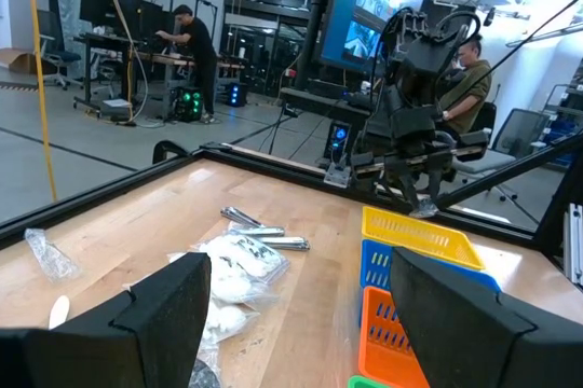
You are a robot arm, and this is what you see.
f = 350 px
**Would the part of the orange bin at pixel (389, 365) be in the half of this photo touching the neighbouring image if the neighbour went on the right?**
Yes.

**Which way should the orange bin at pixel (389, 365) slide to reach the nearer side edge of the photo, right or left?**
Right.

